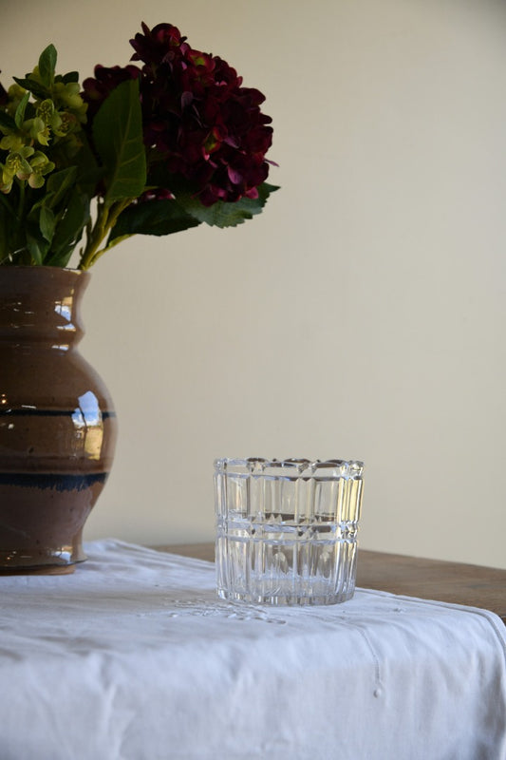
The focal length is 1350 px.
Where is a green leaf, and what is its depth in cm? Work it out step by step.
Location: (121, 142)
Opposite edges: (120, 85), (122, 198)
Size in pixels = sqrt((122 - 120)^2 + (198 - 85)^2) = 113 px
Real size ≈ 9.1 cm
Depth = focal length * real size / size in pixels = 1350 * 9.1 / 113 = 108.7 cm
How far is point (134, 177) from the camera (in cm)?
108.2
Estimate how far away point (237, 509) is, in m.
0.970
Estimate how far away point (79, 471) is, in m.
1.080
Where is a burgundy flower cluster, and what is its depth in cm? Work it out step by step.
Location: (193, 115)
Opposite edges: (130, 41), (259, 183)
Size in pixels = sqrt((259 - 130)^2 + (183 - 41)^2) = 192 px
Real size ≈ 15.3 cm
Depth = focal length * real size / size in pixels = 1350 * 15.3 / 192 = 107.6 cm
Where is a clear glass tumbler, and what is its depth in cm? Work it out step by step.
Location: (287, 530)
Opposite edges: (226, 598), (346, 462)
Size in pixels = sqrt((346 - 226)^2 + (598 - 462)^2) = 181 px
Real size ≈ 12.9 cm
Depth = focal length * real size / size in pixels = 1350 * 12.9 / 181 = 96.2 cm
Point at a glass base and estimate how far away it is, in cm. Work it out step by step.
Location: (284, 598)
Opposite edges: (218, 596), (349, 598)
Size in pixels = sqrt((349 - 218)^2 + (598 - 596)^2) = 131 px
Real size ≈ 9.3 cm
Depth = focal length * real size / size in pixels = 1350 * 9.3 / 131 = 95.8 cm
